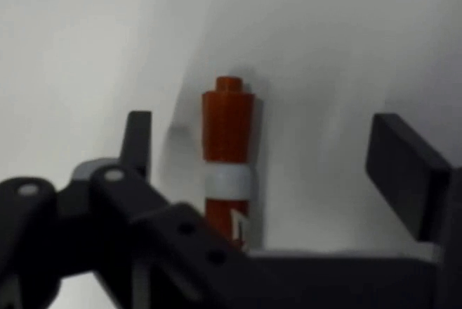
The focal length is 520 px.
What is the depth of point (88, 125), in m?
0.191
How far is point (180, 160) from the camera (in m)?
0.185
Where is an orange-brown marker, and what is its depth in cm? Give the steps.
Pixel: (227, 104)
Opposite edges: (205, 162), (247, 162)
Apparent span = 247 - 205 = 42 px
True span ~ 1.4 cm
Distance from the camera = focal length * true span / apparent span = 520 * 1.4 / 42 = 17.3 cm
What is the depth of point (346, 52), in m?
0.181
